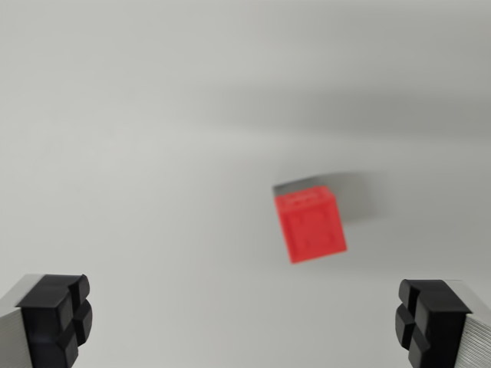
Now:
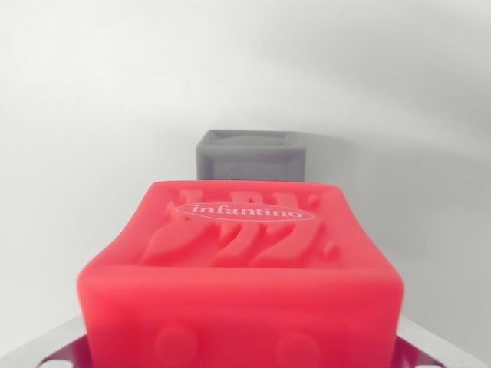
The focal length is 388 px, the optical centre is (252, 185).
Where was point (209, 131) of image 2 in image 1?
[274, 187]
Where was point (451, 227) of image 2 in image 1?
[413, 202]
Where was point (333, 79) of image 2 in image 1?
[328, 145]
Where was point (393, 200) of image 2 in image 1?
[378, 196]
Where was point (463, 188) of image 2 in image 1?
[412, 180]
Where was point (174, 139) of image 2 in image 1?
[257, 195]
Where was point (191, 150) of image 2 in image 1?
[266, 199]
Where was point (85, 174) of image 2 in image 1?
[216, 225]
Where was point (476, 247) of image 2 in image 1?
[430, 209]
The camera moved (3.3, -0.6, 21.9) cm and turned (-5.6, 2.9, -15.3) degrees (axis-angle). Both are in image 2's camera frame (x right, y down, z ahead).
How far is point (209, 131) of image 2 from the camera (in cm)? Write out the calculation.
In image 1: (274, 187)
Lens distortion: small
Corrected for the turn = (274, 187) rotated by (5.6, -2.9, 15.3) degrees = (258, 153)
Shift in x = 258 - 209 = 49 px
Pixels from centre = 258 - 252 = 6 px
Depth = (focal length * move right - pixels from centre * move ahead) / shift = (388 * 3.3 - 6 * 21.9) / 49 = (1280.4 - 131.4) / 49 = 1149 / 49 = 23.4 cm
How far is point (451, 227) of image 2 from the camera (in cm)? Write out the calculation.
In image 1: (413, 202)
Lens distortion: small
Corrected for the turn = (413, 202) rotated by (5.6, -2.9, 15.3) degrees = (385, 203)
Shift in x = 385 - 451 = -66 px
Pixels from centre = 385 - 252 = 133 px
Depth = (focal length * move right - pixels from centre * move ahead) / shift = (388 * 3.3 - 133 * 21.9) / (-66) = (1280.4 - 2912.7) / (-66) = -1632.3 / (-66) = 24.7 cm
